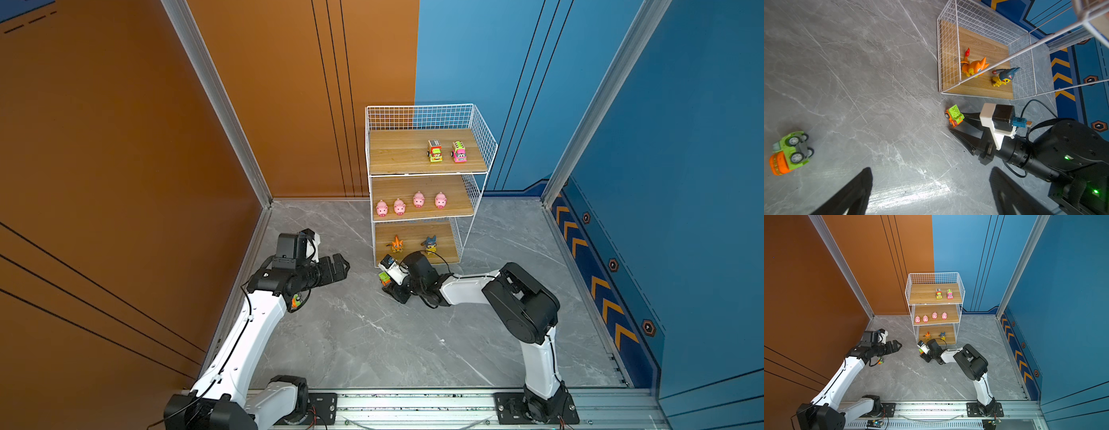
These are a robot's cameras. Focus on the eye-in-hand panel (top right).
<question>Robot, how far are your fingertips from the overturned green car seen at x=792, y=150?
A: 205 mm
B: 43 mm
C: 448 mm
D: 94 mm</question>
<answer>A</answer>
